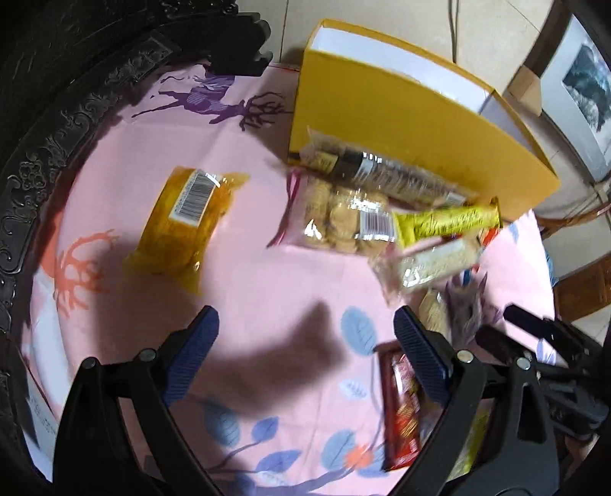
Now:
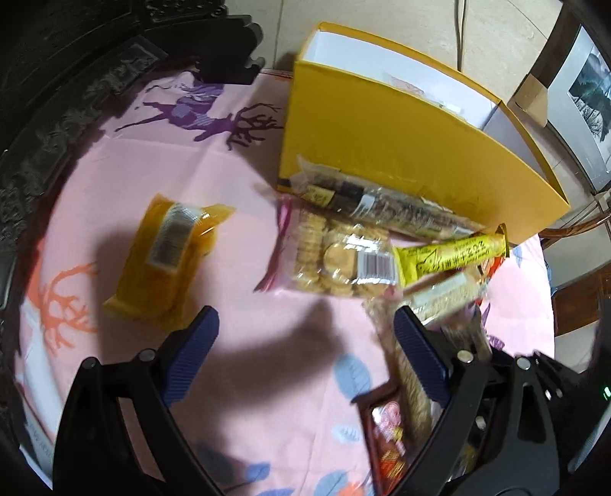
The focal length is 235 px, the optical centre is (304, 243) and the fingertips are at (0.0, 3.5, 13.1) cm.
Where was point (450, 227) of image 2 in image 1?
[443, 193]
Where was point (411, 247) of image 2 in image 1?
[409, 214]
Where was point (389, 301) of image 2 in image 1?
[391, 260]
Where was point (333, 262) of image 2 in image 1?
[338, 219]
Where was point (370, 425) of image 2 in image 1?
[388, 372]
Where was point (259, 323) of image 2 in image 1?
[271, 276]
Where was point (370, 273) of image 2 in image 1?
[371, 230]
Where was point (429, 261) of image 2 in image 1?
[425, 225]
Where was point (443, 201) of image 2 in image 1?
[436, 170]
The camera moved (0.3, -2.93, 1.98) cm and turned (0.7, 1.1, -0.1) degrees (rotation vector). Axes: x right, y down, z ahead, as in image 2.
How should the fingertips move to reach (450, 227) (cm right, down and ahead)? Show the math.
Same point in image 1: (443, 193)
Lens distortion: too large to triangulate
Depth by eye: about 16.5 cm
Right of the camera: about 11.9 cm
Down from the camera: about -1.2 cm
Offset = (right, down, depth) - fingertips = (11.9, -1.2, 16.5) - (0.0, 3.5, 13.1) = (11.9, -4.7, 3.4) cm
Would closing now pinch that exact spot? no
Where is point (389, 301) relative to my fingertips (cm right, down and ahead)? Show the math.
Same point in image 1: (391, 260)
Lens distortion: too large to triangulate
Depth by eye: about 17.5 cm
Right of the camera: about 6.7 cm
Down from the camera: about 4.7 cm
Offset = (right, down, depth) - fingertips = (6.7, 4.7, 17.5) - (0.0, 3.5, 13.1) = (6.7, 1.2, 4.4) cm
Would closing now pinch that exact spot? no
